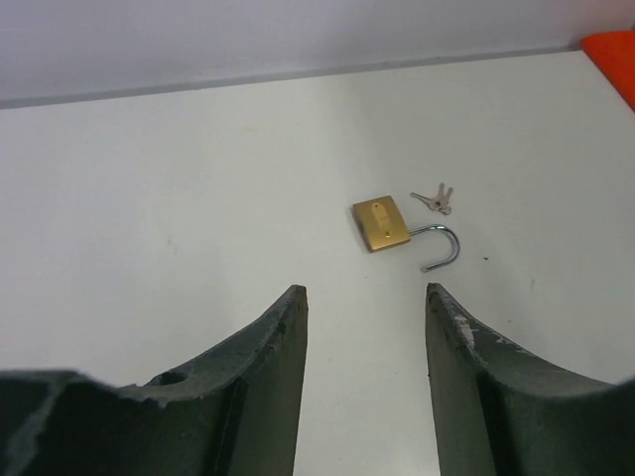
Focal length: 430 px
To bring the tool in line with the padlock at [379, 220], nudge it right.
